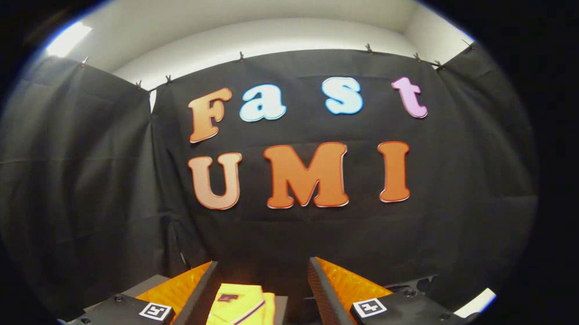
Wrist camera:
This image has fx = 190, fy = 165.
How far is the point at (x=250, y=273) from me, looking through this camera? Approx. 869 millimetres
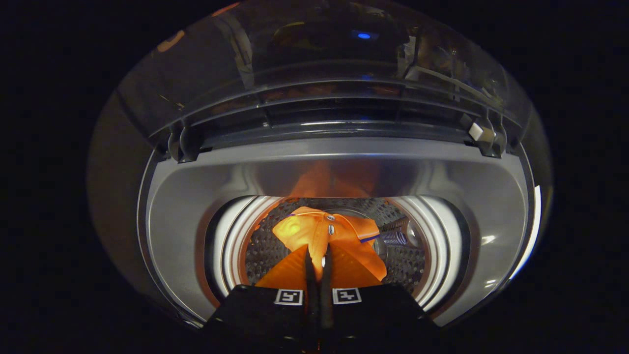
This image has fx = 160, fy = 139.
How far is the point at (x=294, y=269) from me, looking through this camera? Approx. 99 millimetres
